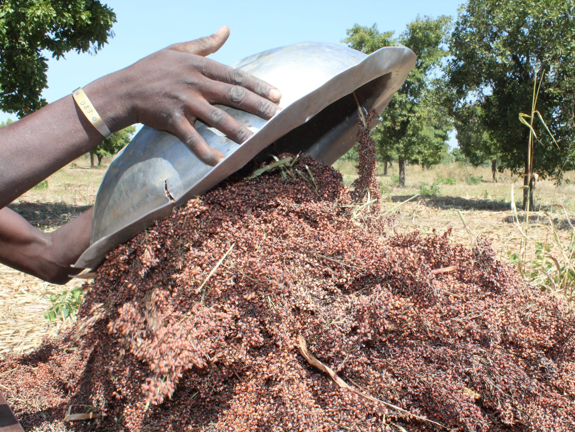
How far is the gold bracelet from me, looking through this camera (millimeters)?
552 mm

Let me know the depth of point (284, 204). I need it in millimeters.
612 mm

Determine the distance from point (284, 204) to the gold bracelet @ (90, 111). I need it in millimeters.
223 mm

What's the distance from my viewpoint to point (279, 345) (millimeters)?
571 mm

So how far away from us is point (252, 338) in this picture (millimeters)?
563 mm

